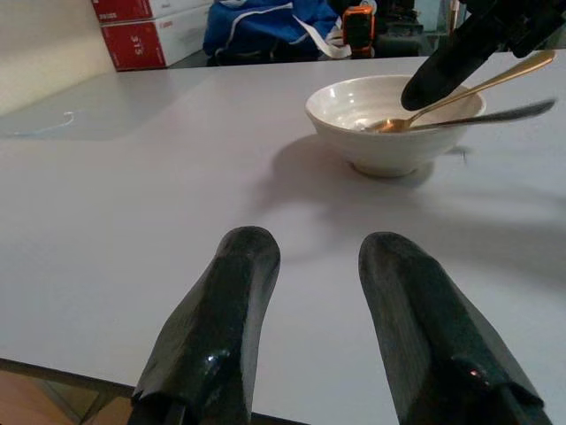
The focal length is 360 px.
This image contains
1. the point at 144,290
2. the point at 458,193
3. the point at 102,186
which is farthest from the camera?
the point at 102,186

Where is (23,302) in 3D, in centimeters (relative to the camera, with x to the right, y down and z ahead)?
(-18.5, 6.3, 25.1)

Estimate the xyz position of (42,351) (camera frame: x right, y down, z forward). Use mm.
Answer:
(-147, 84, 217)

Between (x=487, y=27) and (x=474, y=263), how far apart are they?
0.149 m

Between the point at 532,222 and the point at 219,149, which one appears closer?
the point at 532,222

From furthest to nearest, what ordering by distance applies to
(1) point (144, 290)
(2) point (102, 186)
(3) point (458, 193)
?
(2) point (102, 186), (3) point (458, 193), (1) point (144, 290)

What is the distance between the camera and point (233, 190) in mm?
342

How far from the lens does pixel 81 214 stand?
337mm

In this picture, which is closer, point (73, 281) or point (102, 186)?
point (73, 281)

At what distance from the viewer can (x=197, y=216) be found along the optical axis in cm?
31.4

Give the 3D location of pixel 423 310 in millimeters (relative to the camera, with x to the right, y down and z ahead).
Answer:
(25, 18, 65)

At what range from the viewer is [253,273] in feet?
0.250

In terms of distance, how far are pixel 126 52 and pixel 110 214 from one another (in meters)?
0.665

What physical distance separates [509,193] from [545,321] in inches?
5.05

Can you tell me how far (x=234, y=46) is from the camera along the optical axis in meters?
0.828

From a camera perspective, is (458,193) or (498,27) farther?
(458,193)

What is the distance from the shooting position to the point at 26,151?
483 millimetres

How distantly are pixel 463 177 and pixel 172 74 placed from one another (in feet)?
2.110

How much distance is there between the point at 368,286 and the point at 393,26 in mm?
825

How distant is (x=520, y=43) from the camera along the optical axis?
218mm

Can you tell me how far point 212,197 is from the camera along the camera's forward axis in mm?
338

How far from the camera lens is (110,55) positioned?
850 millimetres

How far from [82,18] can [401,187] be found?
82.5 cm
